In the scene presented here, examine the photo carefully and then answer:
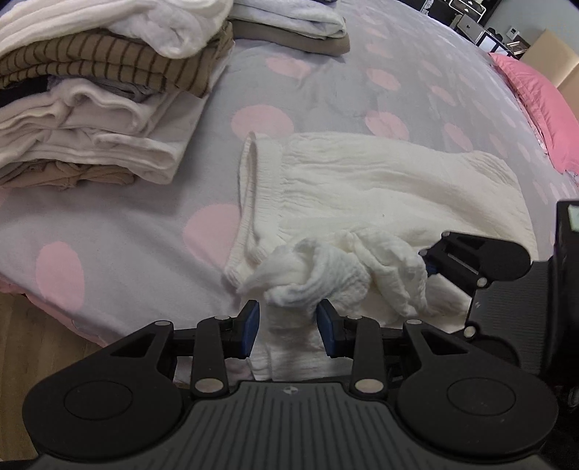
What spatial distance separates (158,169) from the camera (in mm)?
188

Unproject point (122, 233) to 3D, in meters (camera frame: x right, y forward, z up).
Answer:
(-0.153, 0.216, 0.002)

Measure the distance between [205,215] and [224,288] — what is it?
0.07m

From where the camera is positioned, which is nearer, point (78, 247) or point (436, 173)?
point (78, 247)

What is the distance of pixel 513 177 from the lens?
0.32m

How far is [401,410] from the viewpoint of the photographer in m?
0.05

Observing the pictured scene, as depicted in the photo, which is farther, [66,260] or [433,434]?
[66,260]

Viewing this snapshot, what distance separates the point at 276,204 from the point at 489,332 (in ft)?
0.62

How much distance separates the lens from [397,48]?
544 mm

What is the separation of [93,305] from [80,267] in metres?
0.04

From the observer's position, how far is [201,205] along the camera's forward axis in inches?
9.59

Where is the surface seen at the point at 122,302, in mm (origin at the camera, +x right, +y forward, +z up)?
(-143, 195, -57)

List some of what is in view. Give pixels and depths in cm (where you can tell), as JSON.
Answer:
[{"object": "white crinkled garment", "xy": [380, 187], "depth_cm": 25.6}, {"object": "pink pillow", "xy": [536, 106]}, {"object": "elastic waistband", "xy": [259, 187], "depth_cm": 23.4}]

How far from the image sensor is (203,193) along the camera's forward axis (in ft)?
0.82

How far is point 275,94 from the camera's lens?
33.2 centimetres

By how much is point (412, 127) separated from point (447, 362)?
40.8 centimetres

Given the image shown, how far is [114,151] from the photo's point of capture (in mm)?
171

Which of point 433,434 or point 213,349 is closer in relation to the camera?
point 433,434
